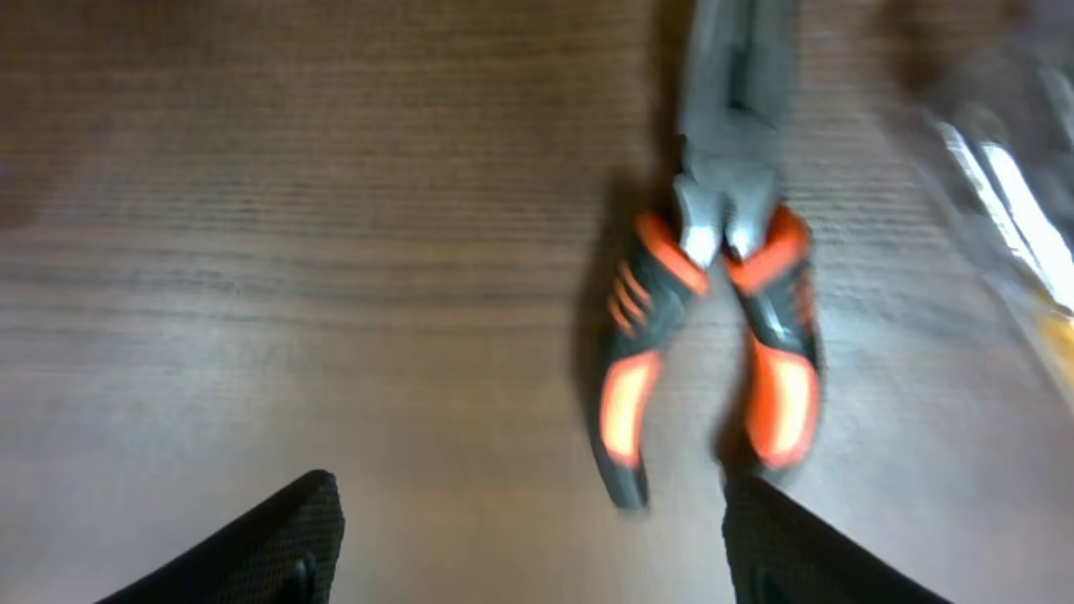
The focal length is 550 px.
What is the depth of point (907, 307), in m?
0.131
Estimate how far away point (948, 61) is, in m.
0.102
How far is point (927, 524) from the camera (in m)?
0.172
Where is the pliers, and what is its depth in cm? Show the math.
Location: (744, 232)
Edge pixels: (628, 254), (809, 254)
Size in the image = 809 - 628 = 181 px
Real size ≈ 3.6 cm
Depth = focal length × real size / size in the image = 550 × 3.6 / 181 = 10.9 cm
